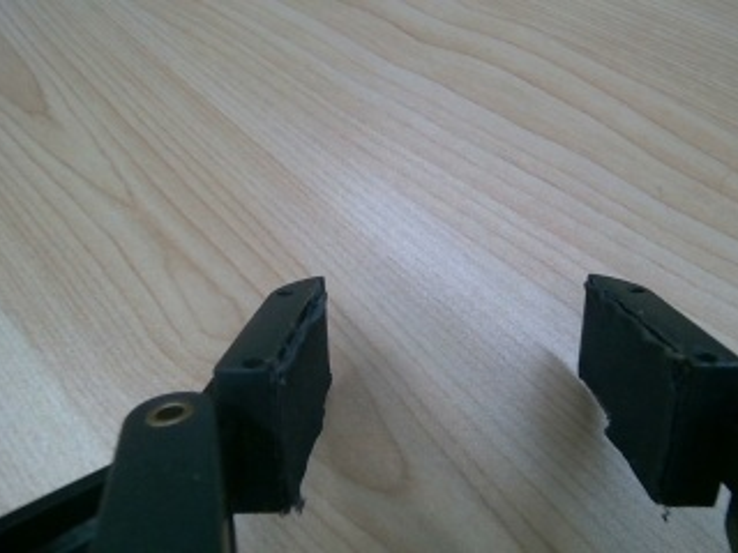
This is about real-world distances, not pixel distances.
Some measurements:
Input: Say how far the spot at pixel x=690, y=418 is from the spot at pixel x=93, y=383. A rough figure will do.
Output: The Euclidean distance from the spot at pixel x=690, y=418 to the spot at pixel x=93, y=383 measures 5 inches.
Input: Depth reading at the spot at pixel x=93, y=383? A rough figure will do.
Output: The spot at pixel x=93, y=383 lies at roughly 5 inches from the camera.
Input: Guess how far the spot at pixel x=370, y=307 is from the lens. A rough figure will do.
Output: The distance from the camera to the spot at pixel x=370, y=307 is 5 inches.
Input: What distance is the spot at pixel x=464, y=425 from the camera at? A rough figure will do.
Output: The spot at pixel x=464, y=425 is at a depth of 4 inches.
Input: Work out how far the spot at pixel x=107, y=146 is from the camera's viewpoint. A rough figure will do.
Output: The spot at pixel x=107, y=146 is at a depth of 6 inches.
